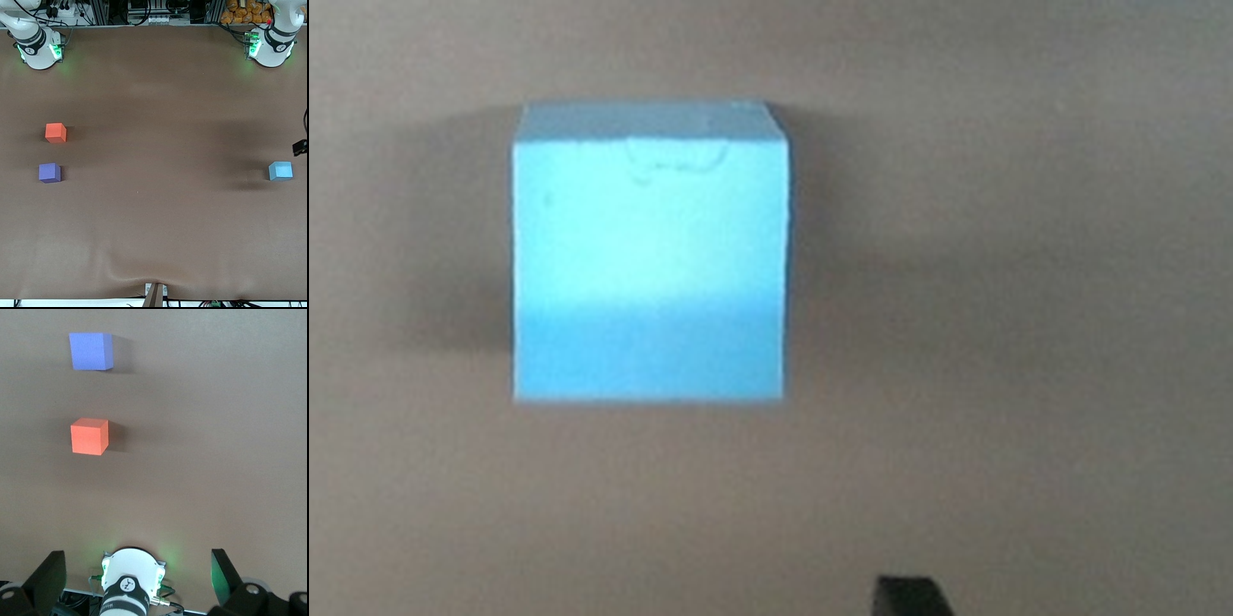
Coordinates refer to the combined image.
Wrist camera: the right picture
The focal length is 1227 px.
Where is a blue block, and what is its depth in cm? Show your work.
Location: (651, 254)
Opposite edges: (512, 252), (790, 252)
Size in the image = 790 − 512 = 278 px
Physical size ≈ 5.9 cm
Depth = focal length × physical size ÷ size in the image = 1227 × 5.9 ÷ 278 = 26.0 cm
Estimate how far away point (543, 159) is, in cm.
25.6
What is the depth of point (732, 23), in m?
0.311
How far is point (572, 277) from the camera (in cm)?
26.1
